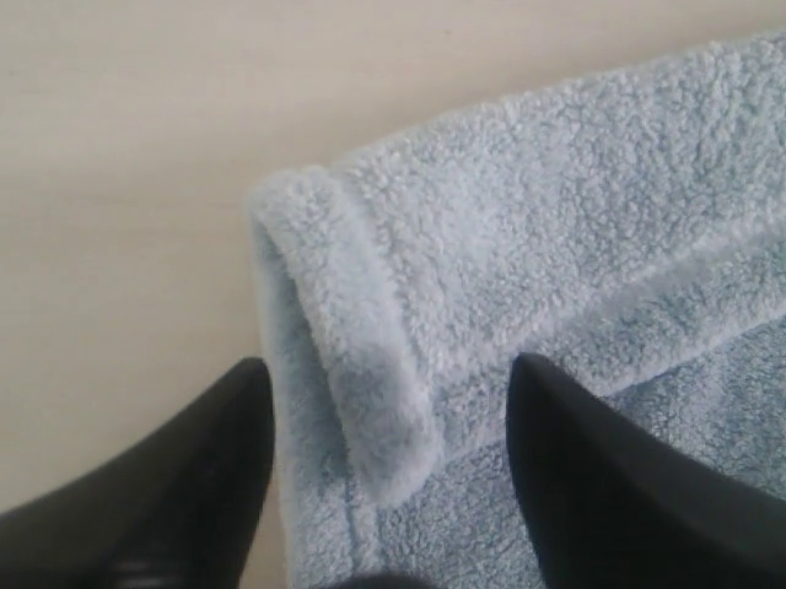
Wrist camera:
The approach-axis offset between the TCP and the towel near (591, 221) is 0.042m.
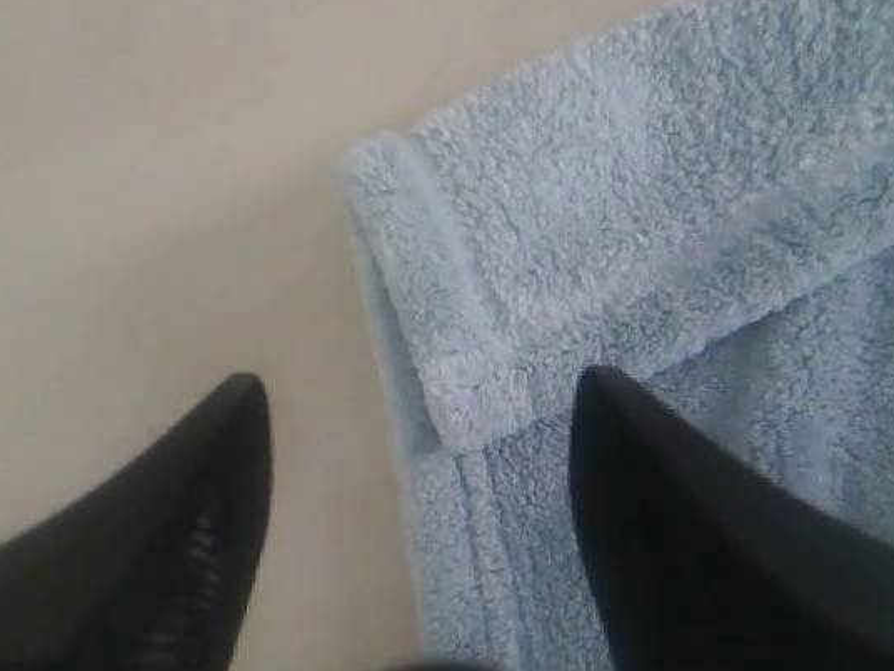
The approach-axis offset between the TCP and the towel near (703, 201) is 0.081m.
